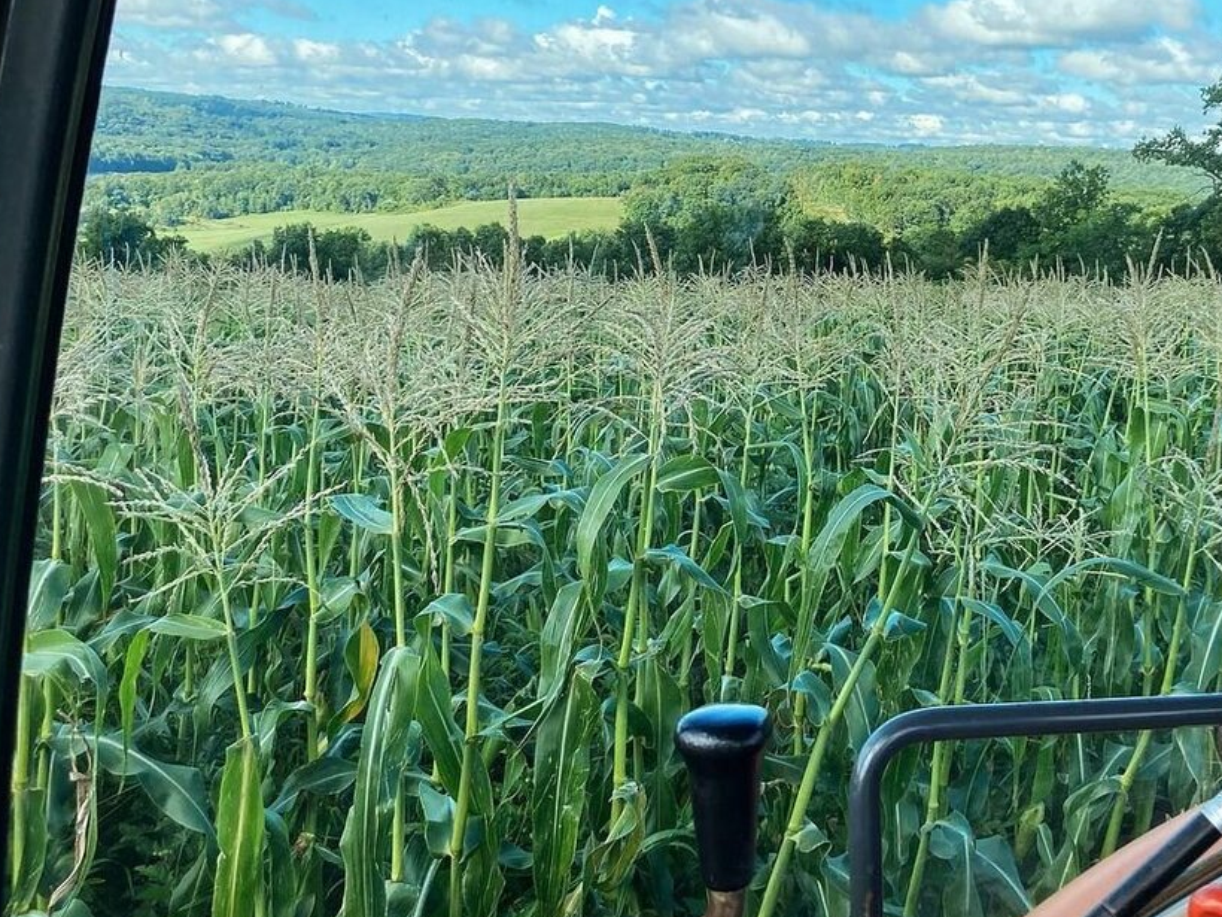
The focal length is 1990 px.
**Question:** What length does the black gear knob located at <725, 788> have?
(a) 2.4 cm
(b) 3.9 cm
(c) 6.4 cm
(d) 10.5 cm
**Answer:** d

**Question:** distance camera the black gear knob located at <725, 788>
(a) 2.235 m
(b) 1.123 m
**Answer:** b

